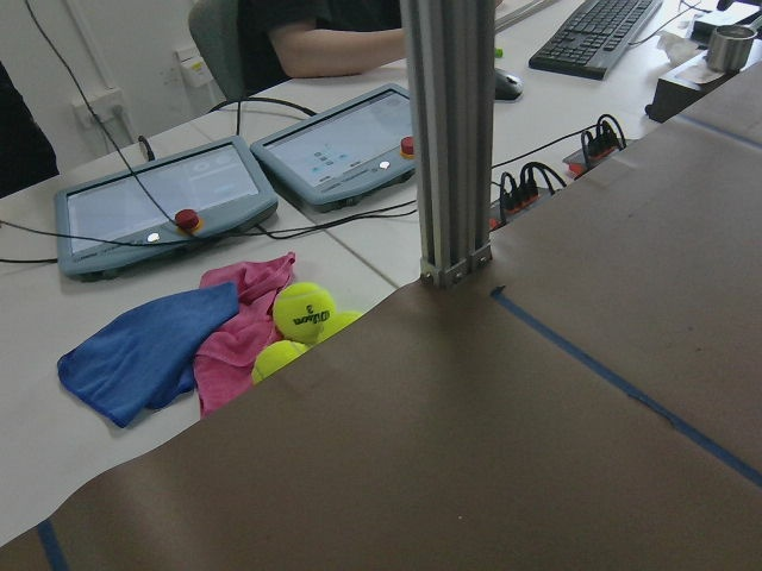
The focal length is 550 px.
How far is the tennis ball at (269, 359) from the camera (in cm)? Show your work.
Real size ≈ 5.0 cm
Edge pixels: (252, 371), (296, 342)
Size in the image = √((296 − 252)² + (371 − 342)²) = 53 px
Distance = focal length × real size / size in the image = 550 × 5.0 / 53 = 51.9 cm
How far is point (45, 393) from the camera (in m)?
0.595
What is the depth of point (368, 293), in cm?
65.9
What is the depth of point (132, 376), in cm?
58.5
